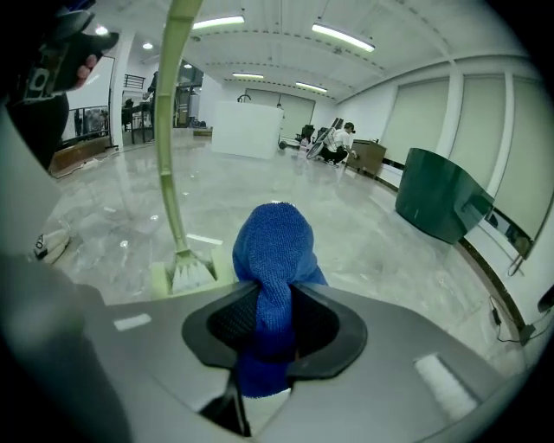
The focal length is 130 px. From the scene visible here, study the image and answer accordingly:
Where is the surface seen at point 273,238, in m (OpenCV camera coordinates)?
(-0.003, 0.016, 0.095)

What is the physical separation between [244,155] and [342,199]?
112.6 cm

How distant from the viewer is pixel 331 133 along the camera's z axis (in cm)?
214.6

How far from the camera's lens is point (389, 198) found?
1.180 metres

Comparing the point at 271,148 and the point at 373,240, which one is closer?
the point at 373,240

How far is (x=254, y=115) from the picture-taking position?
1122mm

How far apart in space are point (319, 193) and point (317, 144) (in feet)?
6.764

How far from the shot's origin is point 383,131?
2.224 m

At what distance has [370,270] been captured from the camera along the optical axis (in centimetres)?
30.7

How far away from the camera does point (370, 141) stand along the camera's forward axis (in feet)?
6.834

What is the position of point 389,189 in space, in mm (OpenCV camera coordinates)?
(1928, -480, 1858)

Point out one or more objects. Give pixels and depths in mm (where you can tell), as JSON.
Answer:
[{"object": "green tub", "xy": [441, 203]}, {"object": "toilet brush", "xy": [165, 156]}, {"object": "blue cloth", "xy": [275, 246], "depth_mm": 94}]

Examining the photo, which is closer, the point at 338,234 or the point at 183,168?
the point at 338,234

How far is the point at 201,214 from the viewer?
1.260ft

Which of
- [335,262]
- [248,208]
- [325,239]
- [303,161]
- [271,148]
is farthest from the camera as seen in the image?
[303,161]

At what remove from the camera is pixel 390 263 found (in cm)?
34.0

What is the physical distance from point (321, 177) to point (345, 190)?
0.277m

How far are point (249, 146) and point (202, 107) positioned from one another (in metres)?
6.518
